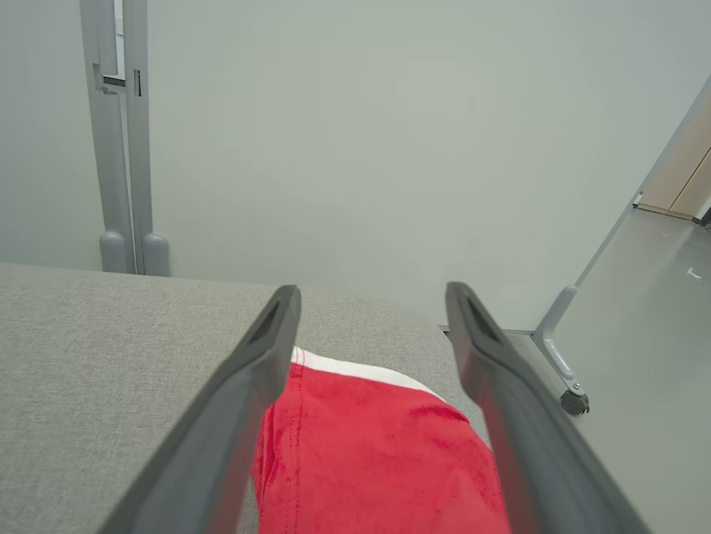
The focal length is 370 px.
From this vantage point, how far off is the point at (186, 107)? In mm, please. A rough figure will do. 550 millimetres
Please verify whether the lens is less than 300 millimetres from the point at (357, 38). no
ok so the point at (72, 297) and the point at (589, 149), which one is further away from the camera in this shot the point at (589, 149)
